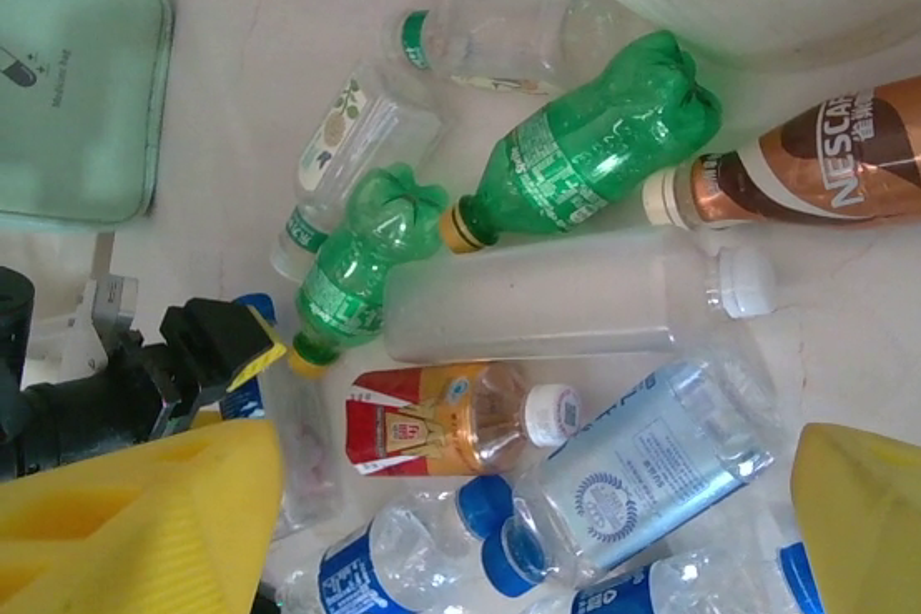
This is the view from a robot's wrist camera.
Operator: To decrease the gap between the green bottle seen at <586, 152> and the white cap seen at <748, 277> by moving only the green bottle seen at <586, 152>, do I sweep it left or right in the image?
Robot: Right.
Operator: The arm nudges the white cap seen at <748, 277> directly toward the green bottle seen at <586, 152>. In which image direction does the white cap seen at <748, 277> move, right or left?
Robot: Left.
